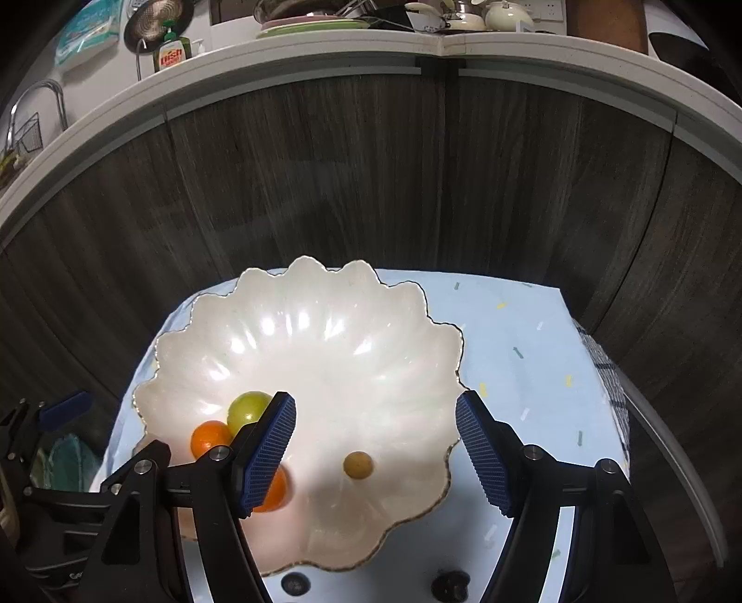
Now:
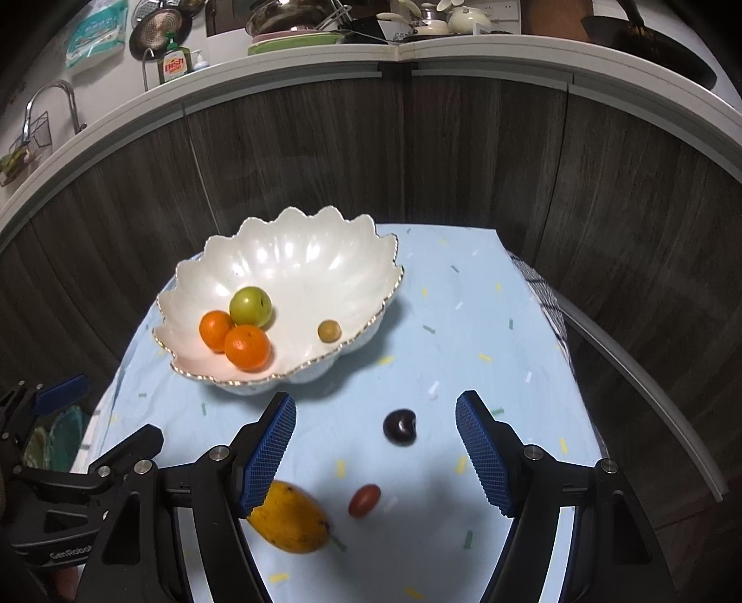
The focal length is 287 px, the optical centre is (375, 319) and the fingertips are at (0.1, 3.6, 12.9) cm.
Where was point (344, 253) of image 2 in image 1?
[379, 331]
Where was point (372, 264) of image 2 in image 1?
[420, 357]
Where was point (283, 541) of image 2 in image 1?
out of view
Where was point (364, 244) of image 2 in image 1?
[407, 325]
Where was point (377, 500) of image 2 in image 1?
out of view
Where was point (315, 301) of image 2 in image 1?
[340, 399]
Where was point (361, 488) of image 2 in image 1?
out of view
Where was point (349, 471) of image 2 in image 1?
out of view
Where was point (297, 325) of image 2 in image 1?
[318, 438]
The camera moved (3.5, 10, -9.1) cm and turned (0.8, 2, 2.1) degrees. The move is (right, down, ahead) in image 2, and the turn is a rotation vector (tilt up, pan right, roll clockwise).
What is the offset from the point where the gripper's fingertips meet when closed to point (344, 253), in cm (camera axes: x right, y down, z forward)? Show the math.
Same point in image 1: (379, 331)
Lens distortion: small
Corrected for the turn = (379, 331) rotated by (-0.8, -2, -2.1) degrees = (369, 335)
Shift in y = 335 - 253 = 82 px
Pixels from centre = 335 - 319 = 16 px
Depth = (focal length * move down - pixels from centre * move ahead) / shift = (287 * 10 - 16 * (-9.1)) / 82 = (2870 - (-145.6)) / 82 = 3015.6 / 82 = 36.8 cm
Right of the camera: about -4.0 cm
Down from the camera: about -8.8 cm
From the fingertips = (right, down, depth) - fingertips = (-4.0, -8.8, 36.8) - (0.1, 3.6, 12.9) = (-4.1, -12.4, 23.9) cm
Is that point where the fingertips would close? no
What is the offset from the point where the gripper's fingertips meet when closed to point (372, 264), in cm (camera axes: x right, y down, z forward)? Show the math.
Same point in image 1: (420, 357)
Lens distortion: small
Corrected for the turn = (420, 357) rotated by (-0.8, -2, -2.1) degrees = (411, 359)
Shift in y = 359 - 264 = 95 px
Pixels from centre = 359 - 319 = 40 px
Depth = (focal length * move down - pixels from centre * move ahead) / shift = (287 * 10 - 40 * (-9.1)) / 95 = (2870 - (-364)) / 95 = 3234 / 95 = 34.0 cm
Right of the camera = (x - centre x) * depth / focal length = (372 - 375) * 34.0 / 287 = -0.4 cm
Down from the camera = (y - centre y) * depth / focal length = (264 - 319) * 34.0 / 287 = -6.5 cm
From the fingertips = (right, down, depth) - fingertips = (-0.4, -6.5, 34.0) - (0.1, 3.6, 12.9) = (-0.5, -10.1, 21.1) cm
Is that point where the fingertips would close? no
